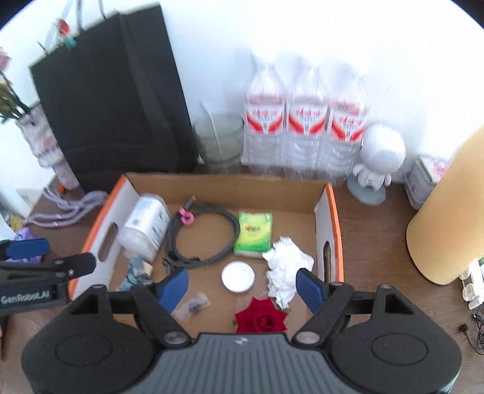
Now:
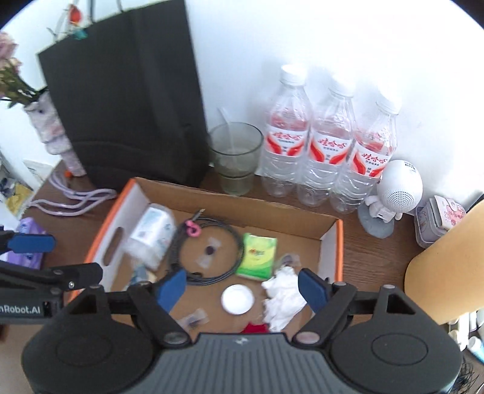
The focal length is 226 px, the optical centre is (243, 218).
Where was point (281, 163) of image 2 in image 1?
[264, 142]
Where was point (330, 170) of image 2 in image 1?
[312, 141]
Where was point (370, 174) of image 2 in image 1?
[350, 139]
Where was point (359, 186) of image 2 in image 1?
[342, 152]
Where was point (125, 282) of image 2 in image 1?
[122, 275]
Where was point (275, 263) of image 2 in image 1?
[272, 237]
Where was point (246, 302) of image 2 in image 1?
[247, 279]
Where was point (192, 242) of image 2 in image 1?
[187, 230]
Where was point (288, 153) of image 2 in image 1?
[269, 130]
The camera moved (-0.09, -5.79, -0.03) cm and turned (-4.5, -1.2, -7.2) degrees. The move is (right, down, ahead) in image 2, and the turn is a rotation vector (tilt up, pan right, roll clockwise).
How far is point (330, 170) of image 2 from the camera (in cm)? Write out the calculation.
Same point in image 1: (312, 141)
Lens distortion: too large to triangulate
Depth by eye ≈ 31.1 cm
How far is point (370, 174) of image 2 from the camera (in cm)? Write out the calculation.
Same point in image 1: (350, 139)
Lens distortion: too large to triangulate
Depth by eye ≈ 28.6 cm
